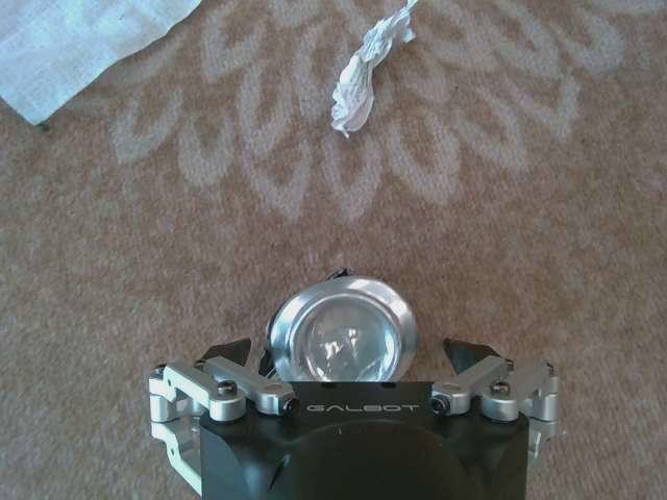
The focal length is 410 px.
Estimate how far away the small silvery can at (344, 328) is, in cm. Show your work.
Actual size ≈ 7.0 cm
Edge pixels: (267, 328), (416, 328)
Apparent size = 416 - 267 = 149 px
Distance from the camera = focal length · actual size / apparent size = 410 · 7.0 / 149 = 19.3 cm
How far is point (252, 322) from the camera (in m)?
0.228
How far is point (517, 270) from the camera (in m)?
0.231
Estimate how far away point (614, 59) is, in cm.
25.4
